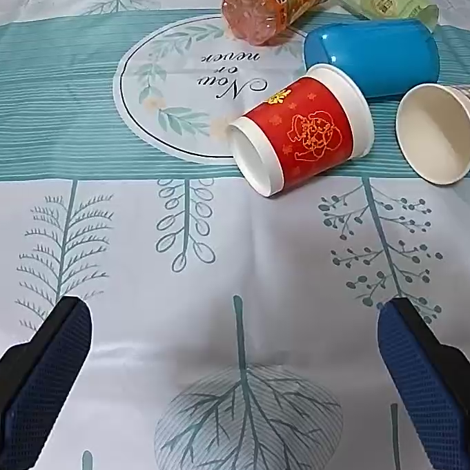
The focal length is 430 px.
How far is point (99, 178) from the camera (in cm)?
29.0
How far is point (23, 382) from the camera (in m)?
0.08
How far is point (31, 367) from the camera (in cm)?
8.1
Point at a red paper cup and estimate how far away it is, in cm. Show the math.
Position in the image: (310, 126)
Opposite edges: (280, 90), (321, 172)
Apparent size = √((321 - 280)² + (172 - 90)²) = 92 px
Physical size ≈ 5.7 cm
Distance from the camera = focal length × physical size / apparent size = 430 × 5.7 / 92 = 26.6 cm
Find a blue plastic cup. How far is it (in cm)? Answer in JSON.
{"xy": [387, 58], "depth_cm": 30.6}
